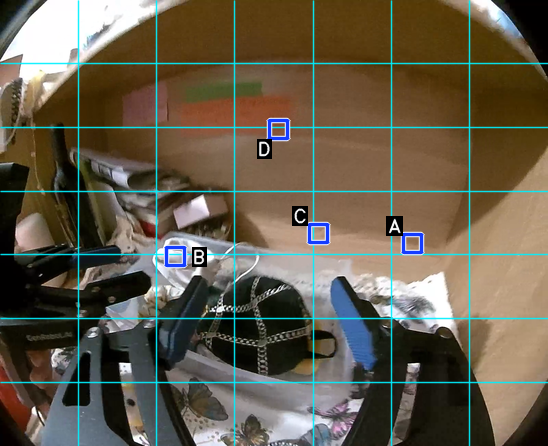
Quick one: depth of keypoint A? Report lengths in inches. 13.9
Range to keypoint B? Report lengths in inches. 9.4
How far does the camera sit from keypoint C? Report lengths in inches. 15.5
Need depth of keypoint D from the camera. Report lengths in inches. 12.3
